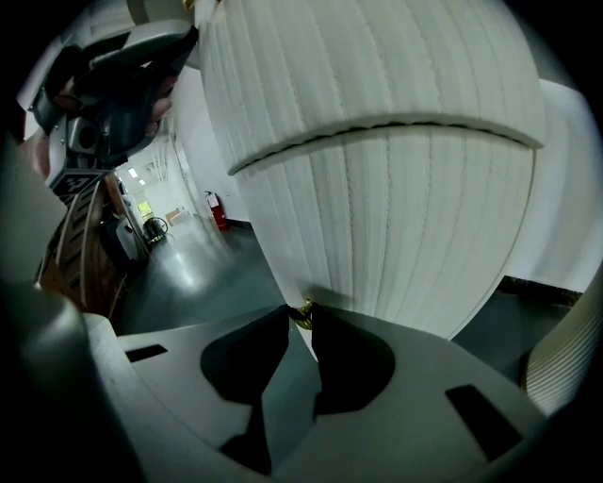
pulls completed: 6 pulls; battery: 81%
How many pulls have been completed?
6 pulls
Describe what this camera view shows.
A gripper with two dark fingers is at a small gold-coloured knob on a large piece of furniture with vertical grooves. To the left, a hallway with a shiny floor stretches away, with a wall-side extinguisher and some items further back. Part of a hand holding a dark device shows at the upper left.
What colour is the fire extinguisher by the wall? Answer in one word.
Red
Please tell me the depth of point 244,222 as seen from the camera. Round it. Don't use digits.
One hundred forty-four centimetres.
Tell me how far into the scene the red extinguisher at 218,212 sits, measured from the camera. Round it. Don't use digits.
One hundred fifty-six centimetres.
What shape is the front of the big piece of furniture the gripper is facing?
Rounded and curved
